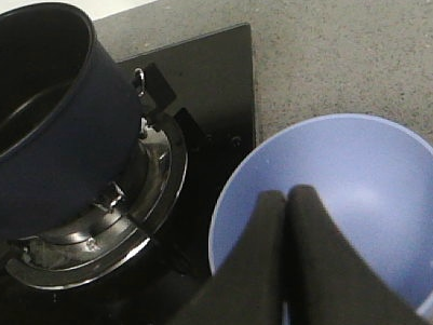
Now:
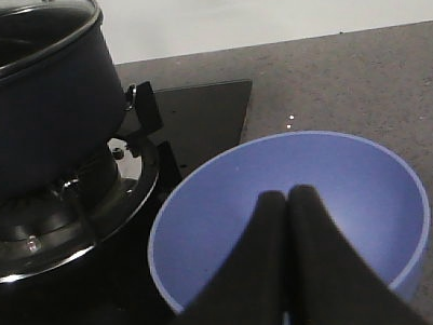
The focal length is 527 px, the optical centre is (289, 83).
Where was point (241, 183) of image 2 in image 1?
[273, 171]
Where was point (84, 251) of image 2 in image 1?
[142, 245]
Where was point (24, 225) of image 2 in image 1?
[80, 231]
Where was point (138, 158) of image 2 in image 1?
[161, 132]
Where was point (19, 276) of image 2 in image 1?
[92, 279]
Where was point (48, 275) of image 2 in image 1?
[117, 271]
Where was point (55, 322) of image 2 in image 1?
[138, 317]
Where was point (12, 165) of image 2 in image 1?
[58, 200]
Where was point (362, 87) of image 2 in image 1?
[362, 15]
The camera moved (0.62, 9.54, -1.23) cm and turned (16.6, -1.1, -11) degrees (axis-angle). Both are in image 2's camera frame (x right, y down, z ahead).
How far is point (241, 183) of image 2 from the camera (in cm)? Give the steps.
Match in image 1: (273, 171)
Lens distortion: small
Corrected for the turn = (273, 171) rotated by (-16.6, 1.1, 11) degrees = (248, 335)
Parallax in y = 335 - 183 = 152 px
Pixels from centre = 335 - 83 = 252 px
Depth = (focal length × move down - pixels from centre × move ahead) / parallax = (527 × 9.54 - 252 × (-1.23)) / 152 = (5027.58 - (-309.96)) / 152 = 5337.54 / 152 = 35.1 cm
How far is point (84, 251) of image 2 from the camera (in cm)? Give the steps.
Match in image 1: (142, 245)
Lens distortion: small
Corrected for the turn = (142, 245) rotated by (-16.6, 1.1, 11) degrees = (86, 395)
Parallax in y = 395 - 251 = 144 px
Pixels from centre = 395 - 83 = 312 px
Depth = (focal length × move down - pixels from centre × move ahead) / parallax = (527 × 9.54 - 312 × (-1.23)) / 144 = (5027.58 - (-383.76)) / 144 = 5411.34 / 144 = 37.6 cm
